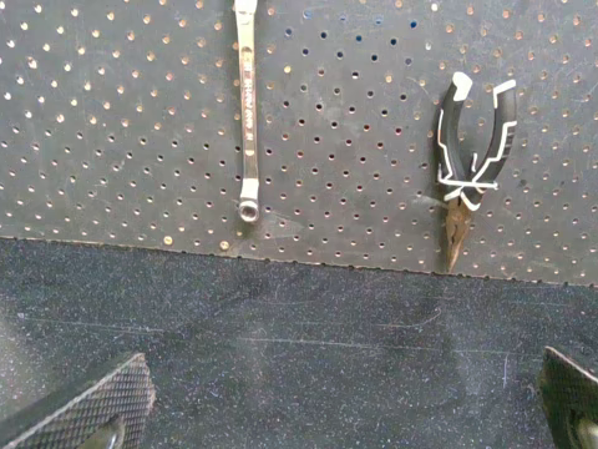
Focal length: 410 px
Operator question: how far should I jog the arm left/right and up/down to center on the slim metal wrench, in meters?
0.077 m left, 0.071 m up

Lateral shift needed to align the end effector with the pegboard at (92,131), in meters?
0.215 m left

